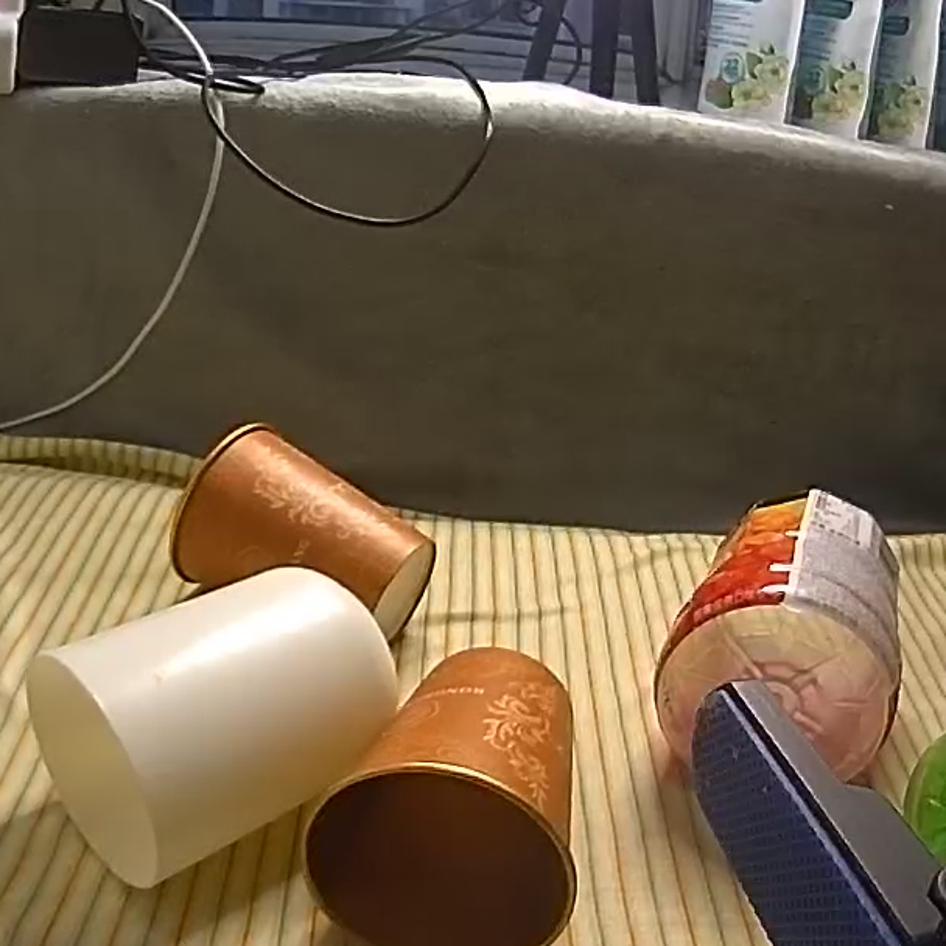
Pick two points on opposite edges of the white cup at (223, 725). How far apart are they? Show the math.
Real size ≈ 6.8 cm
Edge pixels: (179, 604), (261, 826)
Size in pixels = √((261 − 179)² + (826 − 604)²) = 237 px
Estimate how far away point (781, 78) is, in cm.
58.3
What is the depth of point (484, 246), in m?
0.47
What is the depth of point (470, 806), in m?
0.28
